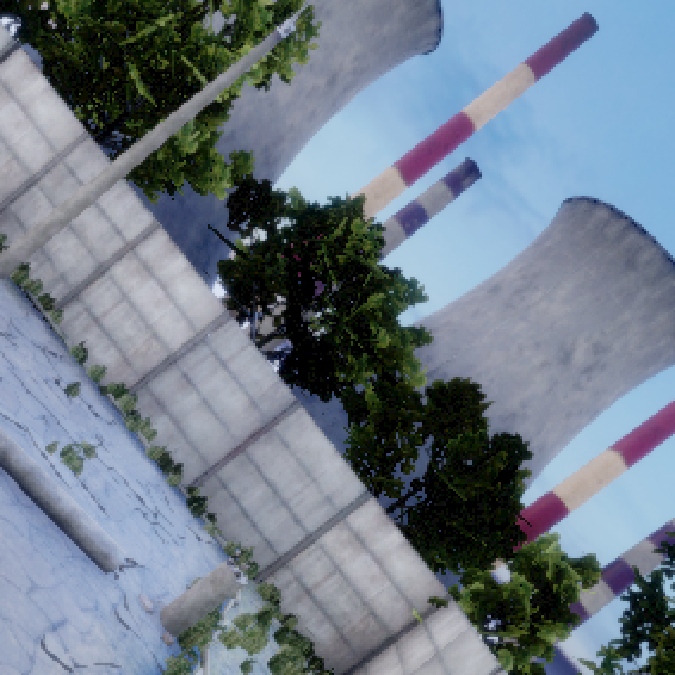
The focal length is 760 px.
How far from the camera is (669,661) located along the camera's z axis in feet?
36.6

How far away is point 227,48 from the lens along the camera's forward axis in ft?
71.1

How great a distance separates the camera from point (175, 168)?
74.6 feet

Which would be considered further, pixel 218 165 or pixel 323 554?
pixel 218 165

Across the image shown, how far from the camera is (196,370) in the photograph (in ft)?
64.0

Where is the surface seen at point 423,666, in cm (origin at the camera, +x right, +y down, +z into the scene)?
(181, 706, 1569)

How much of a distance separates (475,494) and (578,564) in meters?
3.31

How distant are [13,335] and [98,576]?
6.68 metres

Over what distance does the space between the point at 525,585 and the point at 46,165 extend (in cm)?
1611

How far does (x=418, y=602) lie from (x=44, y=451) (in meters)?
10.9

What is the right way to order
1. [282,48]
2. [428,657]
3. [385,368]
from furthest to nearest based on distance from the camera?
[385,368]
[282,48]
[428,657]

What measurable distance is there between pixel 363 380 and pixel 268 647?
37.9ft

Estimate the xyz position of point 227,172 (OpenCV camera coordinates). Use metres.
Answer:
(-3.35, -4.71, 23.28)

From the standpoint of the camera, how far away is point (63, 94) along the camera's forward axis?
25282 millimetres

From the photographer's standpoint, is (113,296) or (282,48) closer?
(113,296)

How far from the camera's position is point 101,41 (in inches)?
828

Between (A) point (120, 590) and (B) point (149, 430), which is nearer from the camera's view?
(A) point (120, 590)

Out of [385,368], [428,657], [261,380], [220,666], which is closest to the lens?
[220,666]

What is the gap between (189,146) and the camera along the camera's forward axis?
22.8 metres

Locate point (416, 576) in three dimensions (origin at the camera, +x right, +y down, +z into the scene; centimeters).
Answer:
(195, 609, 1893)

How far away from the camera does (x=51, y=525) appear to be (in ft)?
33.6

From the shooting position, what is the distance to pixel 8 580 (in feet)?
26.6

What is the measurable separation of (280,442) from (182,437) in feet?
8.31
